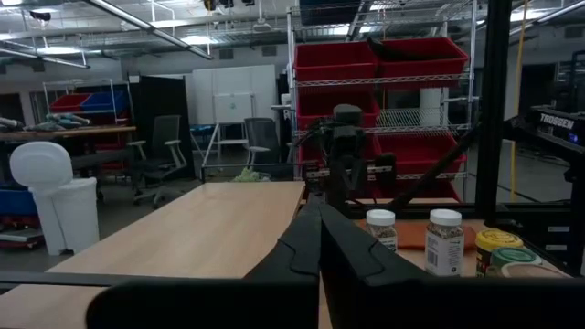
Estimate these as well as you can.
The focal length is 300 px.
What's the 3D distance the point at (x=155, y=30) to the point at (x=196, y=121)? Answer in centimeters.
Answer: 151 cm.
Measure the point at (x=26, y=197) to the point at (x=441, y=55), straight line. Answer in centimeters.
Answer: 358 cm.
What is the distance between the camera and the point at (x=451, y=60)? Answer in centimeters.
Answer: 192 cm.
